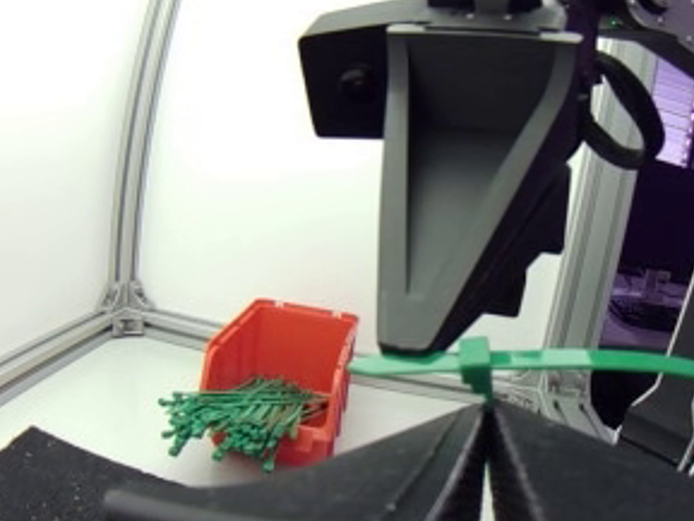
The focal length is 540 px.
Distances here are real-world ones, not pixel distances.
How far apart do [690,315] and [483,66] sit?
35.0cm

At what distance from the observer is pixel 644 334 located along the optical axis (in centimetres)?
131.5

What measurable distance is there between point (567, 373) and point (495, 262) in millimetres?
713

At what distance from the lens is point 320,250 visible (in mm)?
830

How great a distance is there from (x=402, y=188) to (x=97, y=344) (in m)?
0.80

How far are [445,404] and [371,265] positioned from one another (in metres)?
0.23

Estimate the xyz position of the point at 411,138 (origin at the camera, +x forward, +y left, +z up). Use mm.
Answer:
(128, -15, 29)

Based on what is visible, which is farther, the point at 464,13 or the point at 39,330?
the point at 39,330

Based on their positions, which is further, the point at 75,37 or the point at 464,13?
the point at 75,37

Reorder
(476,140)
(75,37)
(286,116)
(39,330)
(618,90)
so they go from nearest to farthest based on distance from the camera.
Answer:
(476,140) → (618,90) → (75,37) → (39,330) → (286,116)

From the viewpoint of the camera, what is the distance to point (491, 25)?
125mm

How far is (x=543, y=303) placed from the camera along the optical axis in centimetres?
78.3

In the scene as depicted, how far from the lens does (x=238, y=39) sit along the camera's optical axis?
2.613ft

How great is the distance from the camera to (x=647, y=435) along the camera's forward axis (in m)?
0.37

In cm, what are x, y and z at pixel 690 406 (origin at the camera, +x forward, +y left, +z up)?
(34.8, -25.9, -11.6)

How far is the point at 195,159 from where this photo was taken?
84.2 cm

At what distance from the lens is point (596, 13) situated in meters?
0.22

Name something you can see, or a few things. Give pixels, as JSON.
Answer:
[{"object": "tie", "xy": [644, 361]}]
